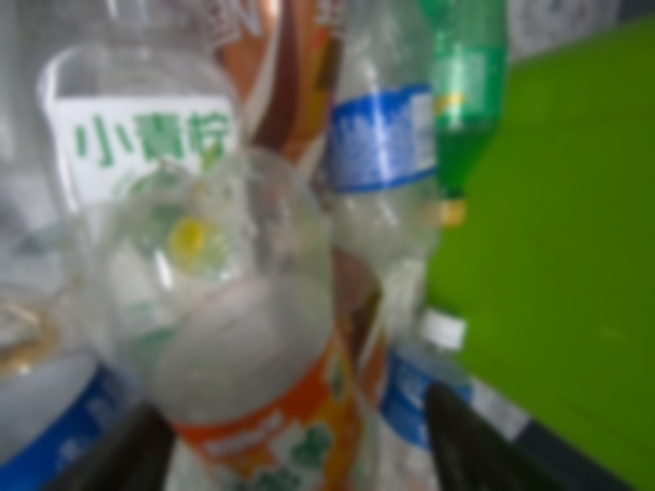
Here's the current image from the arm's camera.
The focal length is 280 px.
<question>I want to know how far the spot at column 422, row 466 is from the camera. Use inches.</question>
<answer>8.2 inches</answer>
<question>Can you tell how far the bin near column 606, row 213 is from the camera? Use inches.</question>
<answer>5.7 inches</answer>
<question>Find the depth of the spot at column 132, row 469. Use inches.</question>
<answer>2.4 inches</answer>
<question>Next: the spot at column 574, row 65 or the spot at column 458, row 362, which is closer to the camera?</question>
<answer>the spot at column 574, row 65</answer>
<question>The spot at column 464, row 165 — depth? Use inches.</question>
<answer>7.0 inches</answer>
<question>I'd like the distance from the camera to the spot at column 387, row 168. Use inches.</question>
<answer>5.4 inches</answer>
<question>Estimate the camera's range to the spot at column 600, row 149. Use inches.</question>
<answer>5.7 inches</answer>
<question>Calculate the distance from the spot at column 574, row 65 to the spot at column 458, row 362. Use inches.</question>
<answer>7.5 inches</answer>
